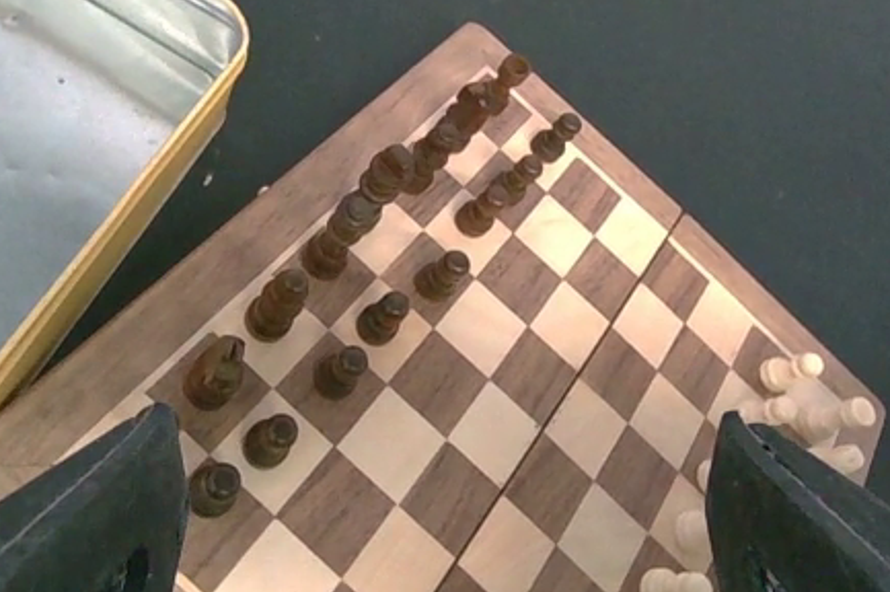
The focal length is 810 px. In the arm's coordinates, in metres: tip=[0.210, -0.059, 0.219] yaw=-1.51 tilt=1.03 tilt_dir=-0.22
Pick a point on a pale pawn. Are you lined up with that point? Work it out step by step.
Pale pawn: at (819, 422)
Going straight down, the gripper lands at: (196, 577)
Gap right in the image ≈ 0.265 m
Gap up in the image ≈ 0.073 m
Image right, in the arm's axes = (cos(yaw), sin(yaw)) = (cos(-1.51), sin(-1.51)) = (0.061, -0.998)
Image up, in the arm's axes = (-sin(yaw), cos(yaw)) = (0.998, 0.061)
Move = gap right · image right + gap up · image up = 0.265 · (0.061, -0.998) + 0.073 · (0.998, 0.061) = (0.089, -0.260) m
Goal = tip + move = (0.210, -0.059) + (0.089, -0.260) = (0.299, -0.319) m
Distance to move = √(0.089² + (-0.260)²) = 0.275 m
Lined up (within 0.02 m)? 0.275 ≥ 0.02, so no
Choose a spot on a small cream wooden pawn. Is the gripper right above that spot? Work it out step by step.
Small cream wooden pawn: at (777, 375)
Going straight down, the gripper lands at: (196, 577)
Gap right in the image ≈ 0.246 m
Gap up in the image ≈ 0.092 m
Image right, in the arm's axes = (cos(yaw), sin(yaw)) = (cos(-1.51), sin(-1.51)) = (0.061, -0.998)
Image up, in the arm's axes = (-sin(yaw), cos(yaw)) = (0.998, 0.061)
Move = gap right · image right + gap up · image up = 0.246 · (0.061, -0.998) + 0.092 · (0.998, 0.061) = (0.107, -0.240) m
Goal = tip + move = (0.210, -0.059) + (0.107, -0.240) = (0.317, -0.299) m
Distance to move = √(0.107² + (-0.240)²) = 0.263 m
Lined up (within 0.02 m)? 0.263 ≥ 0.02, so no
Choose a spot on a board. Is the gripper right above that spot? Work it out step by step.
Board: at (467, 514)
Going straight down, the gripper lands at: (196, 577)
Gap right in the image ≈ 0.092 m
Gap up in the image ≈ 0.024 m
Image right, in the arm's axes = (cos(yaw), sin(yaw)) = (cos(-1.51), sin(-1.51)) = (0.061, -0.998)
Image up, in the arm's axes = (-sin(yaw), cos(yaw)) = (0.998, 0.061)
Move = gap right · image right + gap up · image up = 0.092 · (0.061, -0.998) + 0.024 · (0.998, 0.061) = (0.030, -0.090) m
Goal = tip + move = (0.210, -0.059) + (0.030, -0.090) = (0.240, -0.149) m
Distance to move = √(0.030² + (-0.090)²) = 0.095 m
Lined up (within 0.02 m)? 0.095 ≥ 0.02, so no
